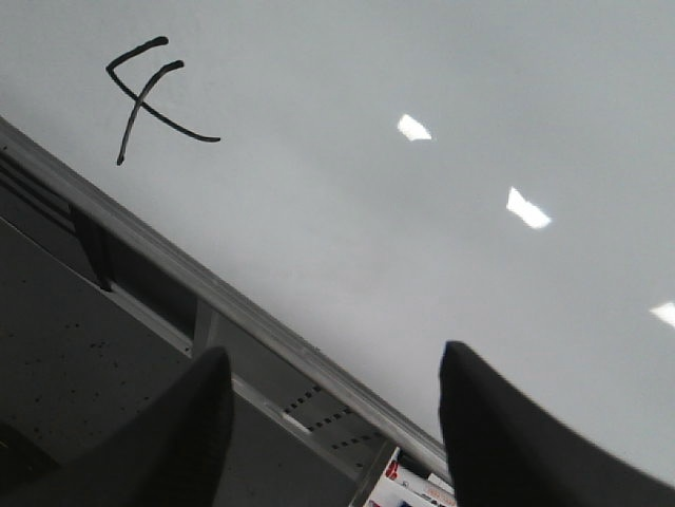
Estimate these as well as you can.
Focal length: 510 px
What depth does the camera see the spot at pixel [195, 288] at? Approx. 34.1cm.
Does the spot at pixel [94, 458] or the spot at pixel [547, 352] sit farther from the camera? The spot at pixel [547, 352].
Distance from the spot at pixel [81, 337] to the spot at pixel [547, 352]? Approx. 103.3cm.
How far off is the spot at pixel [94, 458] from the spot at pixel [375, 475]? Approx. 43.6cm.
